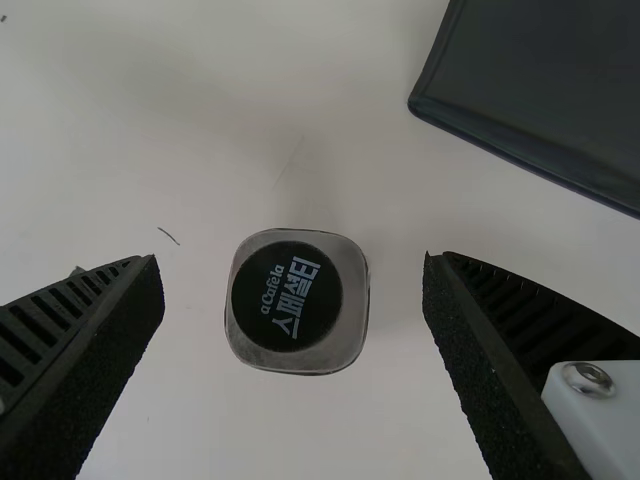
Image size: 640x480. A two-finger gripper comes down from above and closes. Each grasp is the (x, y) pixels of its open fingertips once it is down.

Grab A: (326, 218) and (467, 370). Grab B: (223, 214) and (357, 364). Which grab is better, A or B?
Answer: B

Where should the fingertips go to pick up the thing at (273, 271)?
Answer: [[289, 403], [322, 206]]

